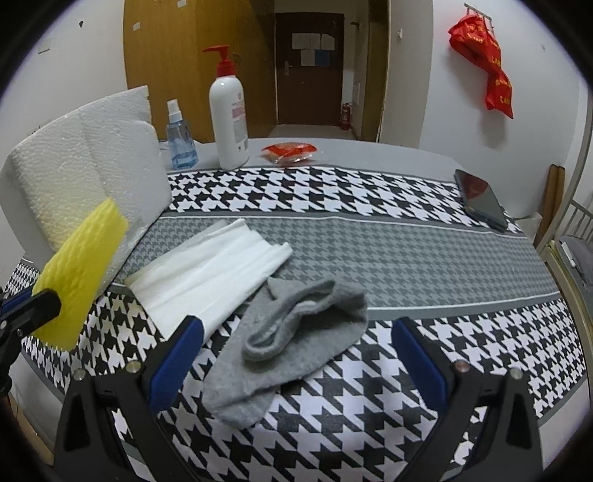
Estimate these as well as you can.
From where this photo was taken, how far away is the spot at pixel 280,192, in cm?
Approx. 26.9 centimetres
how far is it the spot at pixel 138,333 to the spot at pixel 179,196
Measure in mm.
Approx. 200 millimetres
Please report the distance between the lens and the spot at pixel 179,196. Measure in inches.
Approx. 10.8 inches
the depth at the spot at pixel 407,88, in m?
Approx. 1.055 metres
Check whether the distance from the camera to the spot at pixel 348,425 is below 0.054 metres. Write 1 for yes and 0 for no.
0
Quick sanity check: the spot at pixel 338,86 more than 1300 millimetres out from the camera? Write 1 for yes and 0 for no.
1
